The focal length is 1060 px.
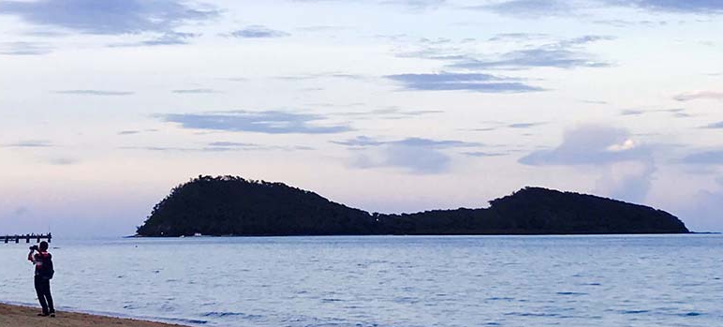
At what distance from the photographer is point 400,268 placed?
3016 inches

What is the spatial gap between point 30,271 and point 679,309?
43.0 meters

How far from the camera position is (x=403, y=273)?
225ft

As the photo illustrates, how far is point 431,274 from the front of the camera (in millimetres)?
66676

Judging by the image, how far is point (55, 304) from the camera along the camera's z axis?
36.2 m

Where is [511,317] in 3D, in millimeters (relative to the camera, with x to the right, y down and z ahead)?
(4747, 4927, 34852)

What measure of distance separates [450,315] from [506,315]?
74.3 inches

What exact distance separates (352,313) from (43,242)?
15808 millimetres

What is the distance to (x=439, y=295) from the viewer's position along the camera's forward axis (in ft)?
150

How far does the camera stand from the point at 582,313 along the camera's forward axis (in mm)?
37333

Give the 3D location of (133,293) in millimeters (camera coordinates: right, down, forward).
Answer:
(-9700, 5559, 44459)

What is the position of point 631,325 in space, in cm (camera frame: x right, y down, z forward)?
(805, 489, 3322)

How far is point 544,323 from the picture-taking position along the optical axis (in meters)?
32.8

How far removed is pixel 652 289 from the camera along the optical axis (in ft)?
176

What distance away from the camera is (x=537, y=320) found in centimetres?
3373
